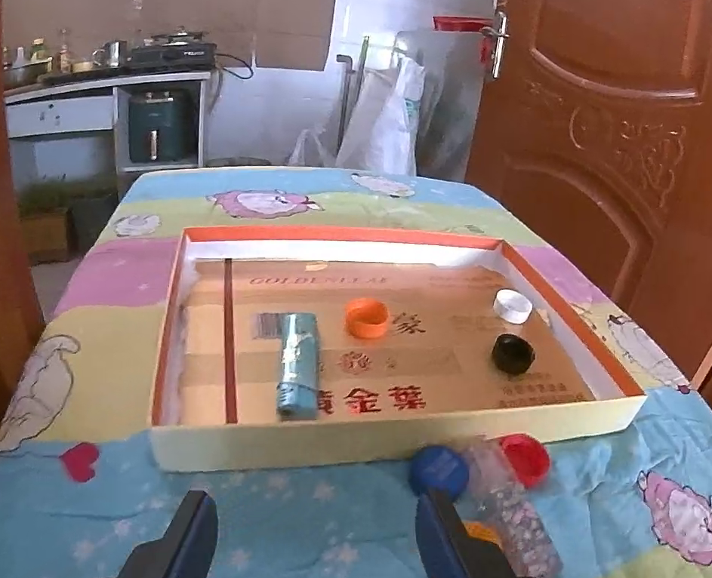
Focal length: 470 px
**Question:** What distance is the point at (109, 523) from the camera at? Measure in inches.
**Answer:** From the viewpoint of this photo, the point at (109, 523) is 6.5 inches away.

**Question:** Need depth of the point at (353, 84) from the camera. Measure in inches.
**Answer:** The point at (353, 84) sits 80.4 inches from the camera.

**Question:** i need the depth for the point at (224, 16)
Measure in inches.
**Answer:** Looking through the camera, the point at (224, 16) is about 70.1 inches away.

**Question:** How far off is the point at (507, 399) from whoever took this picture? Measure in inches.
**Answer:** The range from the camera to the point at (507, 399) is 11.1 inches.

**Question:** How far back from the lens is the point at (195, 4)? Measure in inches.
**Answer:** The range from the camera to the point at (195, 4) is 67.5 inches.

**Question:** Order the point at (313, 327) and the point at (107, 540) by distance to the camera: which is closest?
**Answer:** From the camera's viewpoint, the closer of the point at (313, 327) and the point at (107, 540) is the point at (107, 540).

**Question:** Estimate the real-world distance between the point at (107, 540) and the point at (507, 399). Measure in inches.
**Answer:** The straight-line distance between the point at (107, 540) and the point at (507, 399) is 9.6 inches.

